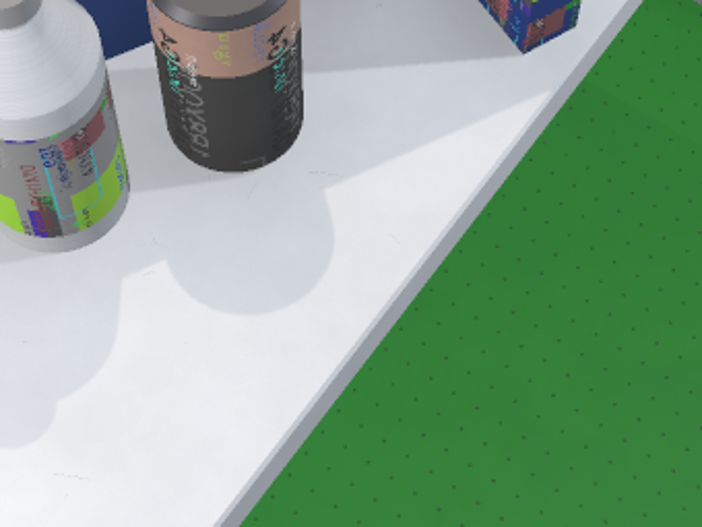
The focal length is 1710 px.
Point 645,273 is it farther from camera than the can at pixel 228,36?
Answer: Yes.
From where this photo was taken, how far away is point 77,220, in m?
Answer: 0.763 m.
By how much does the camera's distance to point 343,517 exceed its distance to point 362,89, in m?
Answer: 0.654 m.
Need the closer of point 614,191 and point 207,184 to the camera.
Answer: Point 207,184.
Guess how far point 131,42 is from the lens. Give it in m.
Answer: 0.831 m.
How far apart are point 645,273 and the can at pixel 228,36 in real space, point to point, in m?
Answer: 0.954 m.
